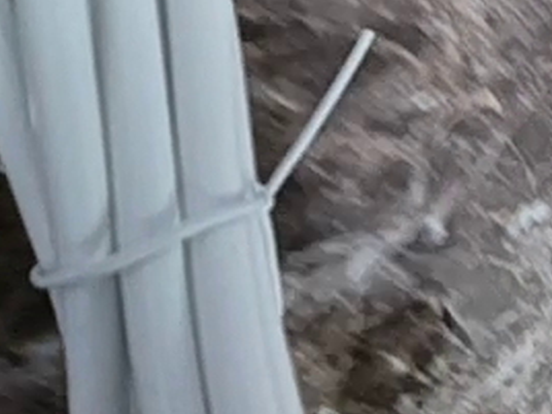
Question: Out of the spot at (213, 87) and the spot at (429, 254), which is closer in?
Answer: the spot at (213, 87)

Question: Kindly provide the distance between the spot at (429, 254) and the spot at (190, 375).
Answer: 8.5cm

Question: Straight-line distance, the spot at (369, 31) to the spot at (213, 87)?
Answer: 6.5cm

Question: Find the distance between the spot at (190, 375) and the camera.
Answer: 6.9cm

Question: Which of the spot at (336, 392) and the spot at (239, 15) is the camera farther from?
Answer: the spot at (336, 392)

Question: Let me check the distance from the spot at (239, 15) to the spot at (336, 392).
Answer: 7.4cm

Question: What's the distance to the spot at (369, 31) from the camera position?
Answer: 12.9cm

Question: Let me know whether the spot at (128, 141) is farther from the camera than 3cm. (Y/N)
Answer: Y

